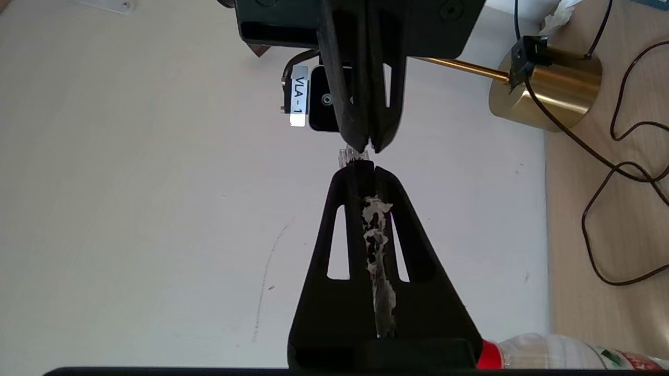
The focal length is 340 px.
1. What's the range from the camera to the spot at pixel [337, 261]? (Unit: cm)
46.2
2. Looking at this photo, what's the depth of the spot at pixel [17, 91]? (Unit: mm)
456
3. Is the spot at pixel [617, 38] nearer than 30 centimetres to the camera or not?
No
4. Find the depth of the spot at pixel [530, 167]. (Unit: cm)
53.8
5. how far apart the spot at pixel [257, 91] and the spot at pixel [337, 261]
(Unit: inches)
10.9
